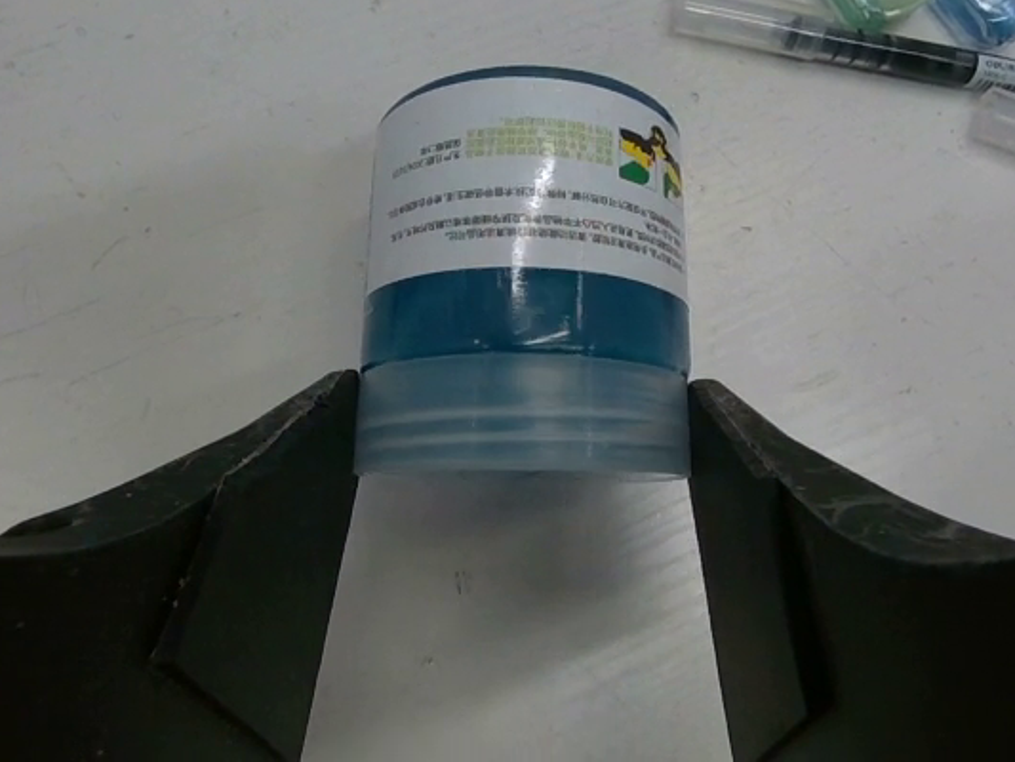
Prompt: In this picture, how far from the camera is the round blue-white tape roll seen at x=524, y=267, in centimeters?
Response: 12.4

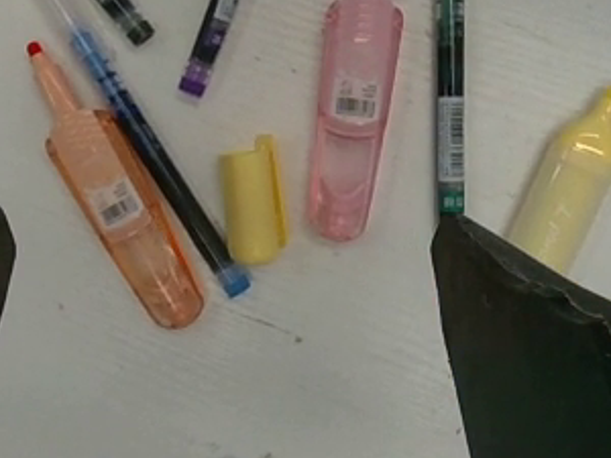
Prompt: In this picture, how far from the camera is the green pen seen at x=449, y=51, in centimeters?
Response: 27.7

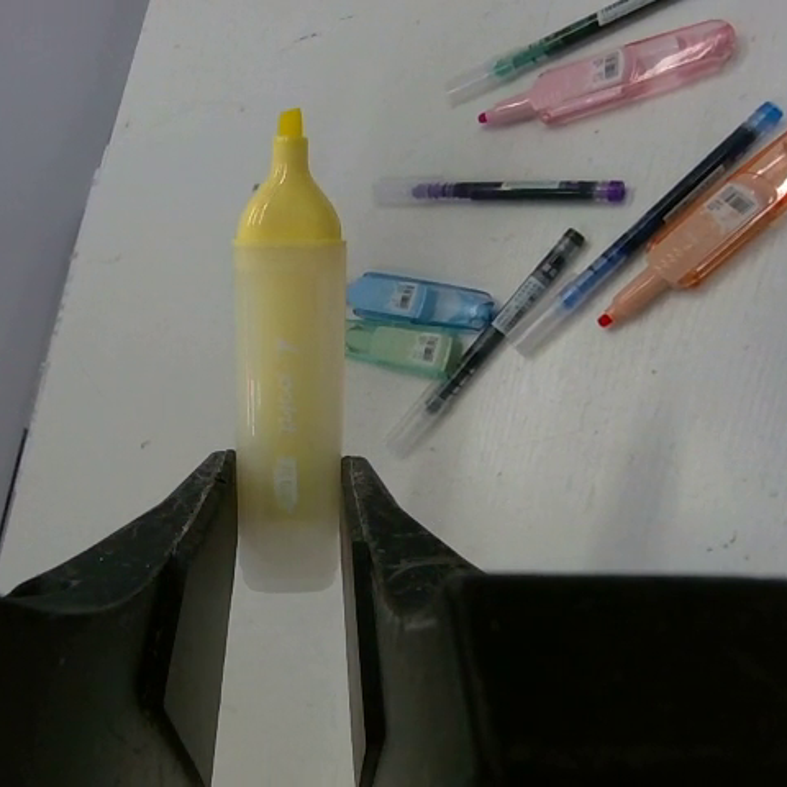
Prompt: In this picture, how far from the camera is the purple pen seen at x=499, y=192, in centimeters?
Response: 33.0

